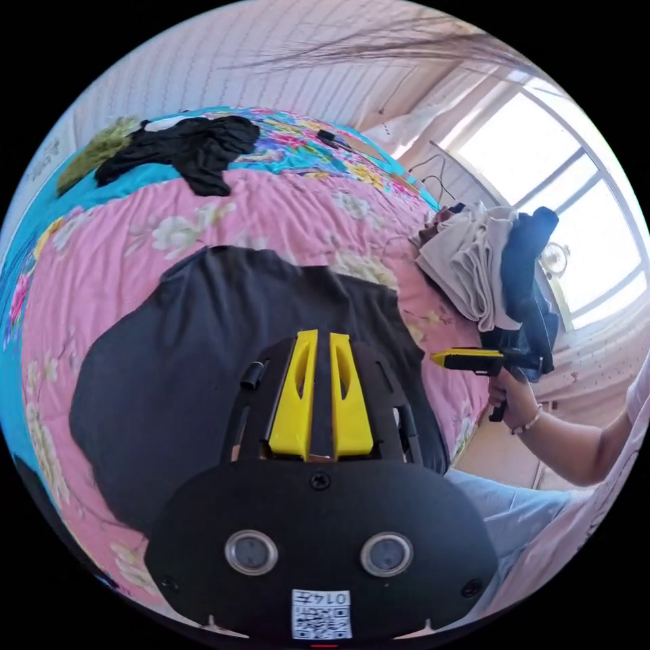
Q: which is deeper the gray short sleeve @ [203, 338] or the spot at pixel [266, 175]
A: spot at pixel [266, 175]
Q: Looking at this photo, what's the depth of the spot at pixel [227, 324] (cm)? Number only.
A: 22
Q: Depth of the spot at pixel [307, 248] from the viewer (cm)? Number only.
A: 33
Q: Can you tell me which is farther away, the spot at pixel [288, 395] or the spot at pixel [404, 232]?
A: spot at pixel [404, 232]
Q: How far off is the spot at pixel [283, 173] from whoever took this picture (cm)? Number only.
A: 41
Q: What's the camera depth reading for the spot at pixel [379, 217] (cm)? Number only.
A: 46
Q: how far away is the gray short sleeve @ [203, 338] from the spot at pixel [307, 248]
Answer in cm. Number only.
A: 23
